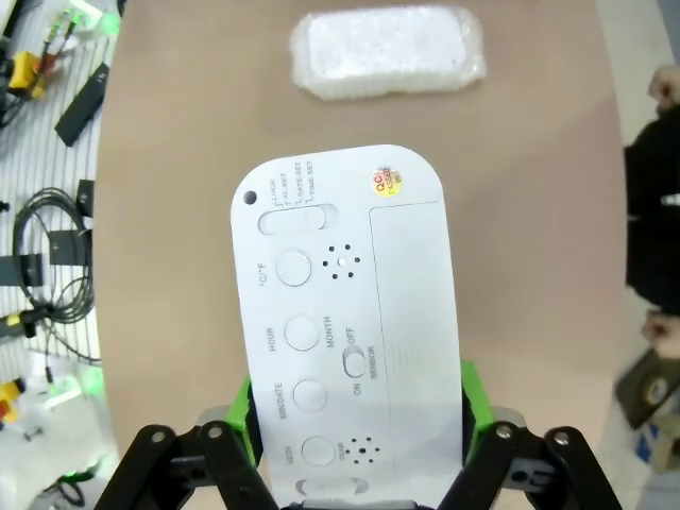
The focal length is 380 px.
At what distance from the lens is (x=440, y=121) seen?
13.54 inches

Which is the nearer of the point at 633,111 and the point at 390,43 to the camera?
the point at 390,43

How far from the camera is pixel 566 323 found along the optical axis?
1.124ft

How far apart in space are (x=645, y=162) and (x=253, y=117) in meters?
0.568

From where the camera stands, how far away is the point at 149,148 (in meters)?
0.374

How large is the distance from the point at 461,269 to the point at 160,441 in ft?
1.019

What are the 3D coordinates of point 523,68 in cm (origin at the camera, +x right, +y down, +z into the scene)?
(18.8, -20.1, 33.2)

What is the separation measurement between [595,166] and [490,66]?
15.0 centimetres

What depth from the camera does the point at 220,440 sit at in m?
0.091

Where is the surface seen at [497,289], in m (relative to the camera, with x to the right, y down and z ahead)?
(0.150, 0.025, 0.348)

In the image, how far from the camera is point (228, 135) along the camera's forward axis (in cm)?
36.4

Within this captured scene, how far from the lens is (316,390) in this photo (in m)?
0.112

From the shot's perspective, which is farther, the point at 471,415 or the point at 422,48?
the point at 422,48

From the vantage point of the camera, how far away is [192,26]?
362 millimetres

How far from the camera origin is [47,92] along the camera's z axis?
0.538 meters

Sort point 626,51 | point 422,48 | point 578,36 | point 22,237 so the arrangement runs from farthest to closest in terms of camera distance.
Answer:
point 626,51 > point 22,237 > point 578,36 > point 422,48

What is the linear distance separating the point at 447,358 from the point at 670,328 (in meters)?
0.529

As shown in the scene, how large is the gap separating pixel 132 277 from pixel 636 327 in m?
1.641

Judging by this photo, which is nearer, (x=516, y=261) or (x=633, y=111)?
(x=516, y=261)

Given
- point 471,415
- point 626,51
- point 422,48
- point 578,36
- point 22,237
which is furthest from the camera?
point 626,51

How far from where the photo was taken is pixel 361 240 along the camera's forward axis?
0.356 feet

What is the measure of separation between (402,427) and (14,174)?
83.2 cm

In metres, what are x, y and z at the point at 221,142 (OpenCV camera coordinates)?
(-0.121, -0.122, 0.365)
